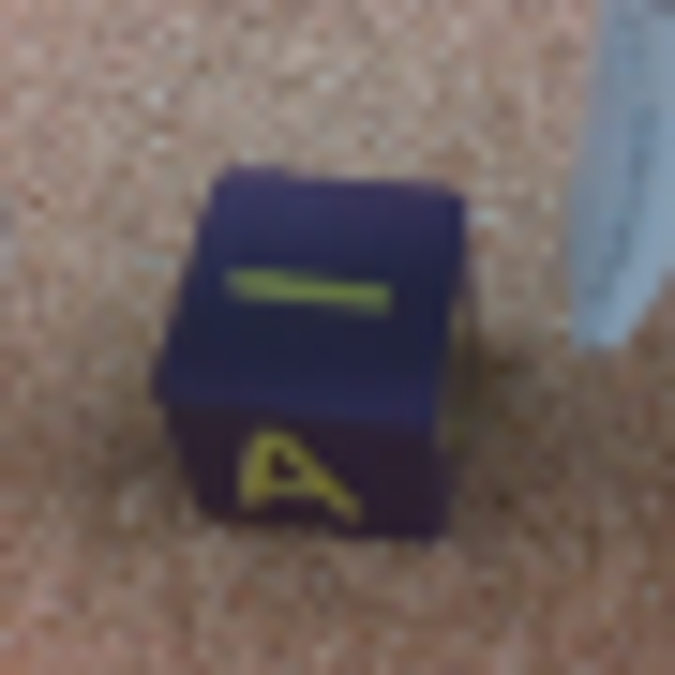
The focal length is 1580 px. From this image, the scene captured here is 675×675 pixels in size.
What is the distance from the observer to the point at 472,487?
212 millimetres

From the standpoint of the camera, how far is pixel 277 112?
0.816ft

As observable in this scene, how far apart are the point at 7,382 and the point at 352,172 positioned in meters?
0.061

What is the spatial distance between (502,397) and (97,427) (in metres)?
0.057

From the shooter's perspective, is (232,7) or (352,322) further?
(232,7)

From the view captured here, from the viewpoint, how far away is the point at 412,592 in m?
0.205

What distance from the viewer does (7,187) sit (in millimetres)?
246

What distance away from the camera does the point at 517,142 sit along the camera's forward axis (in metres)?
0.241

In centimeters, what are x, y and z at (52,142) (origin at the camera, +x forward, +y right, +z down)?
(25.1, -4.6, -3.1)

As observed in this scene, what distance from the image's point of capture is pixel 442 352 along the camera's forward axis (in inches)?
7.22

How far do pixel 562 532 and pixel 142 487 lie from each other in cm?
5.7

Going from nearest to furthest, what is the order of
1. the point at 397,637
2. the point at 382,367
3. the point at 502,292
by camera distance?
1. the point at 382,367
2. the point at 397,637
3. the point at 502,292

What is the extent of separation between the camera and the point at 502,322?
224mm

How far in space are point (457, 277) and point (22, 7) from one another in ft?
0.379

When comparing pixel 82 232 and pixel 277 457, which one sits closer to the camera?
pixel 277 457

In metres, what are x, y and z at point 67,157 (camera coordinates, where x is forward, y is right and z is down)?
(0.249, -0.043, -0.029)

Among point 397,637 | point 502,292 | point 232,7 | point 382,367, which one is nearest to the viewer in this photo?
point 382,367

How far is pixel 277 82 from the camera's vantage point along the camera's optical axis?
0.252 meters

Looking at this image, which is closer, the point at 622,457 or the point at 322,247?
the point at 322,247

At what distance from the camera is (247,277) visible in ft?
0.623

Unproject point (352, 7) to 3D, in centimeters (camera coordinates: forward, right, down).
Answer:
(25.9, 0.3, -5.5)

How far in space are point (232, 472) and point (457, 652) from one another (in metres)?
0.036

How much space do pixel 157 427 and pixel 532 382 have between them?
0.172 feet
